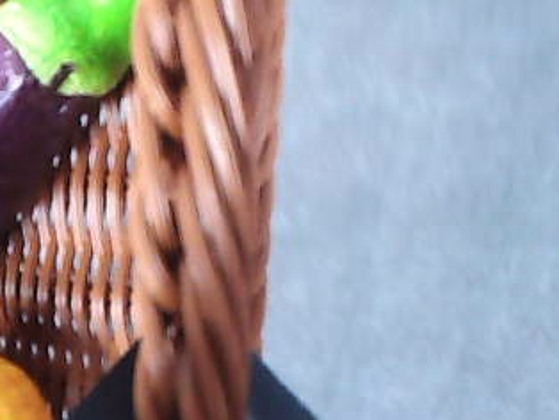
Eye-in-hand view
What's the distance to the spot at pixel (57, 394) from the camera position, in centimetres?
18.6 centimetres.
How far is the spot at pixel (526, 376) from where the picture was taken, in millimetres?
277 millimetres.
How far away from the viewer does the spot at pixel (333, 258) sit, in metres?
0.308 metres.
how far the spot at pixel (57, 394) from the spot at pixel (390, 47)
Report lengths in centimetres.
19.3 centimetres.
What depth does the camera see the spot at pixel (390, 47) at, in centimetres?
31.6 centimetres.
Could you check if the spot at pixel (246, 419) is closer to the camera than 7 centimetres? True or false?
False.
